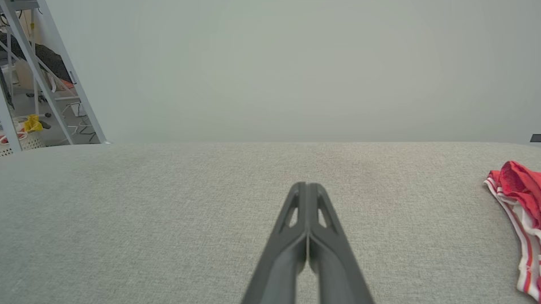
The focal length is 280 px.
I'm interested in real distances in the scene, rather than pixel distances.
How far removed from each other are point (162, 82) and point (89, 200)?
0.448 metres

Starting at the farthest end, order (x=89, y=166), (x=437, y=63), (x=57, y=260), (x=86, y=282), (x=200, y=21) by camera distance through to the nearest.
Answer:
(x=200, y=21)
(x=437, y=63)
(x=89, y=166)
(x=57, y=260)
(x=86, y=282)

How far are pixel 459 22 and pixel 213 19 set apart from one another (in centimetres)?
50.4

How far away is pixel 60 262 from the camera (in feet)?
0.946

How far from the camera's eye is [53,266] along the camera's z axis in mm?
284

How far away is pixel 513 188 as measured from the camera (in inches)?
10.52

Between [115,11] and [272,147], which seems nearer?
[272,147]

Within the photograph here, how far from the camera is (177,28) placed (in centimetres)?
67.0

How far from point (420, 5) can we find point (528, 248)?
47.5 centimetres

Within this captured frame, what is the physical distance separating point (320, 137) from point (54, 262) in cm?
55.5

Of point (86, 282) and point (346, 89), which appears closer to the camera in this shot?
point (86, 282)

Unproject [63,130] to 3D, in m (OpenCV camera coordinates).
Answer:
(-1.047, -0.107, 1.495)

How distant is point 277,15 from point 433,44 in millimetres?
323

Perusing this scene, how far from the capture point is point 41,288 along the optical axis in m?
0.263

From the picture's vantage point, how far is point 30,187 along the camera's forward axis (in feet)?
1.423

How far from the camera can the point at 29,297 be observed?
25.6 cm

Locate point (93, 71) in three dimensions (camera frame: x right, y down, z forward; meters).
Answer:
(-0.472, -0.215, 0.792)

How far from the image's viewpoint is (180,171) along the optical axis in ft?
1.383

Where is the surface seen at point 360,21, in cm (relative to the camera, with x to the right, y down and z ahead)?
(18.2, -26.2, 55.6)

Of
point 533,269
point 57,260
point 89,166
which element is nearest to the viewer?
point 533,269

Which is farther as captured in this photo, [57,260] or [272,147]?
[272,147]

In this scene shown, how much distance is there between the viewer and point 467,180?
32.6 centimetres

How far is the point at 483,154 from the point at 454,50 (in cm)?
25.8
